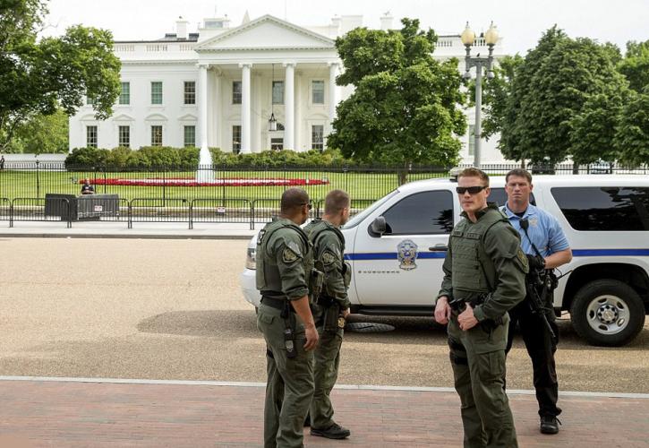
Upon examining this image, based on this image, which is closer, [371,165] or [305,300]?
[305,300]

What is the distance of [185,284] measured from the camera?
13.9m

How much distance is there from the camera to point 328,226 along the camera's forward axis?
5.84 meters

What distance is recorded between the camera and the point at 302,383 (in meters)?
4.96

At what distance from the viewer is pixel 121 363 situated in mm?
8031

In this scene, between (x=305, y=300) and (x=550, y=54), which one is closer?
(x=305, y=300)

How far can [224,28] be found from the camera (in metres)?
79.9

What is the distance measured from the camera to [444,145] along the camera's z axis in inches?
1553

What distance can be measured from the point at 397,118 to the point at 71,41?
23.3 meters

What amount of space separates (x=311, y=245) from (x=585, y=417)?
2.65 meters

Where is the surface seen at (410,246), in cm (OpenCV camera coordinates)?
(94, 25, 905)

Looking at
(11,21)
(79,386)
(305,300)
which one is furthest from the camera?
(11,21)

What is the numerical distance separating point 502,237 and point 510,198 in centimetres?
153

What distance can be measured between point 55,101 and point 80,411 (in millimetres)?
49990

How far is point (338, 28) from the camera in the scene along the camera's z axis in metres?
79.8

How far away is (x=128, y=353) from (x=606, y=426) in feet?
15.8

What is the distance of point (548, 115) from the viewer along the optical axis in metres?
54.0

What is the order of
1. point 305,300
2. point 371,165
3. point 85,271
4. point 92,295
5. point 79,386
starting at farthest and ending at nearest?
point 371,165
point 85,271
point 92,295
point 79,386
point 305,300

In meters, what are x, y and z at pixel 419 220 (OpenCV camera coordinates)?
(1.06, -0.04, 9.20)

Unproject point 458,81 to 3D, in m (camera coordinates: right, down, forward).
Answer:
(6.51, -6.92, 39.94)

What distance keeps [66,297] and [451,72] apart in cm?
3051

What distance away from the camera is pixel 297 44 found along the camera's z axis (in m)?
75.8

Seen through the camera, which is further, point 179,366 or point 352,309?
point 352,309
